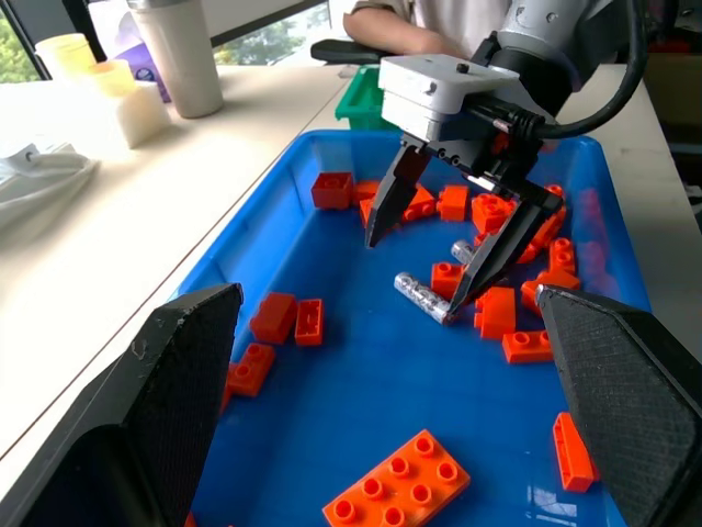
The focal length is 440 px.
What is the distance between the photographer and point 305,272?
0.30 m

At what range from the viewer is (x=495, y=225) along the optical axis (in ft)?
1.00

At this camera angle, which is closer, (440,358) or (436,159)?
(440,358)

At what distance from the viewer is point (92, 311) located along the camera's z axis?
31.2 cm

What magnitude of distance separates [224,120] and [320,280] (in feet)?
1.17

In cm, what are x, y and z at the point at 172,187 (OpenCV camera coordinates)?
(-17.5, -8.2, 44.1)

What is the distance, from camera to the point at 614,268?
20.6 cm

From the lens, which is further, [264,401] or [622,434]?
[264,401]

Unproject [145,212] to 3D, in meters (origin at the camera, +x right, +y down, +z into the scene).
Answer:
(-0.188, -0.052, 0.409)

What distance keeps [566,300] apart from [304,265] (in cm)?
23.5

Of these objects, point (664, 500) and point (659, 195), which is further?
point (659, 195)

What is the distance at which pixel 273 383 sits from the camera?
0.789 feet

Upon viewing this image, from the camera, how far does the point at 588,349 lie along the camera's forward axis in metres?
0.08

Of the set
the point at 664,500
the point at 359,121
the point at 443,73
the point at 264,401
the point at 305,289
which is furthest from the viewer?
the point at 359,121

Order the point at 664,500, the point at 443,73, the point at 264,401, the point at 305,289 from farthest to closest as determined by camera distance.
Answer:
the point at 305,289 > the point at 264,401 > the point at 443,73 > the point at 664,500

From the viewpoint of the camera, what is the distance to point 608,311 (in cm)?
7.5

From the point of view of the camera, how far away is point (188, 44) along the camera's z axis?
524 mm

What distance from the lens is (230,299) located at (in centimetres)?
9.5

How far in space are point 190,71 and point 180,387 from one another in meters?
0.57

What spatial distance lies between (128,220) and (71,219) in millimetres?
62

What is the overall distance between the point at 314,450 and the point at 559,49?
0.23 metres

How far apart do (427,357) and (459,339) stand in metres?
0.02

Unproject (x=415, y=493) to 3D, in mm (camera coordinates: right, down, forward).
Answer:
(29, 94, 180)
